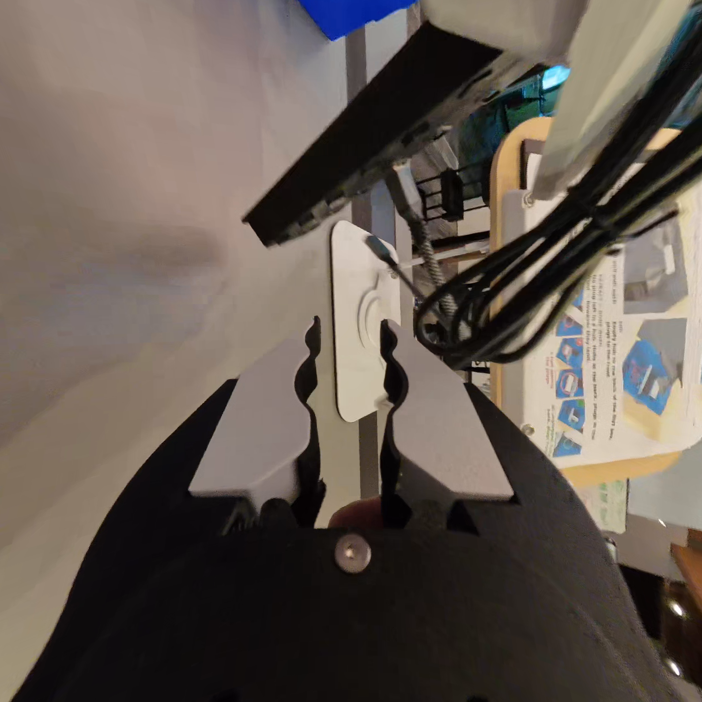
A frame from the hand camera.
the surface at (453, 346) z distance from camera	10 cm
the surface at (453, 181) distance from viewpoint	214 cm
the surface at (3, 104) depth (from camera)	12 cm
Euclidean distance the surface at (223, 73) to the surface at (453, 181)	234 cm
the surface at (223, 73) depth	21 cm
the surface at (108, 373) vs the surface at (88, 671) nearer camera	the surface at (88, 671)
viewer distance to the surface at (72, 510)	14 cm
